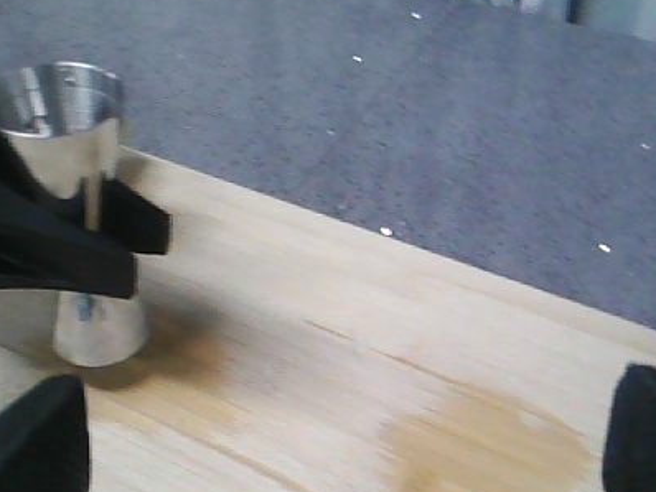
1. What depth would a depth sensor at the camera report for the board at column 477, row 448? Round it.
32 cm.
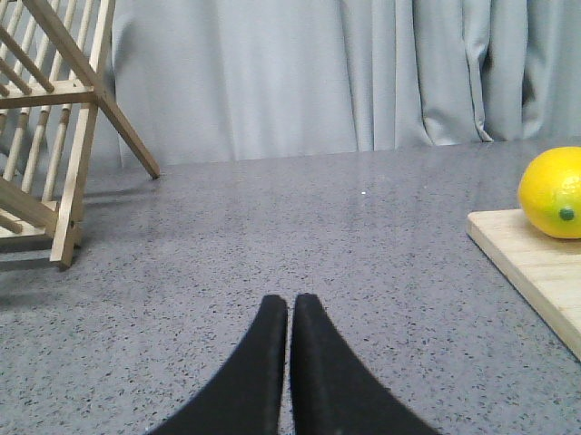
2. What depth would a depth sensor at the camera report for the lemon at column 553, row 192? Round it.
30 cm.
